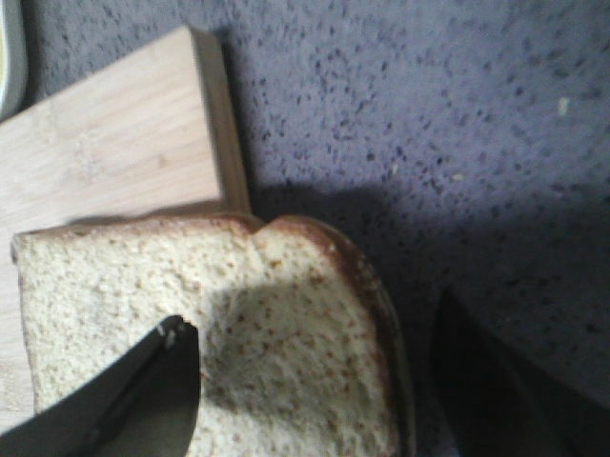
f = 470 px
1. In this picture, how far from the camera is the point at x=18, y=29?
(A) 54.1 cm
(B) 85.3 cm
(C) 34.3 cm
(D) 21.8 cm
D
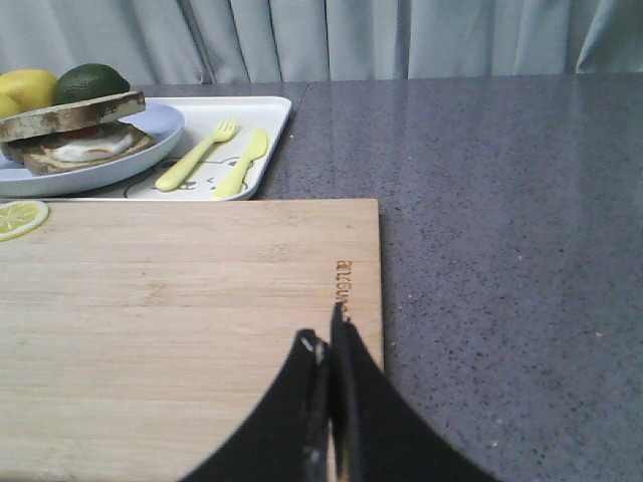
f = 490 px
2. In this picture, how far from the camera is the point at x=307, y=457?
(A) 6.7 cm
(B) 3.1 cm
A
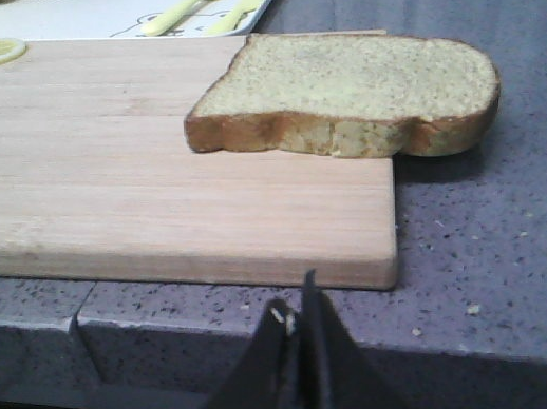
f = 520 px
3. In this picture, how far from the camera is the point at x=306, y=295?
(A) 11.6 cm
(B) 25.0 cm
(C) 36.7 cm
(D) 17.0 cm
A
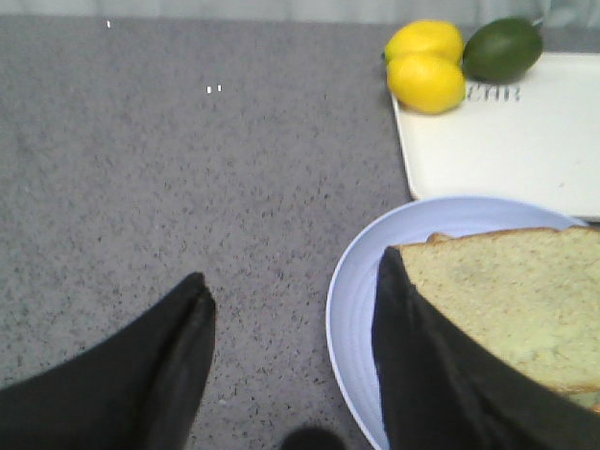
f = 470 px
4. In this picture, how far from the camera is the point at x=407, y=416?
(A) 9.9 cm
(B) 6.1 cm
A
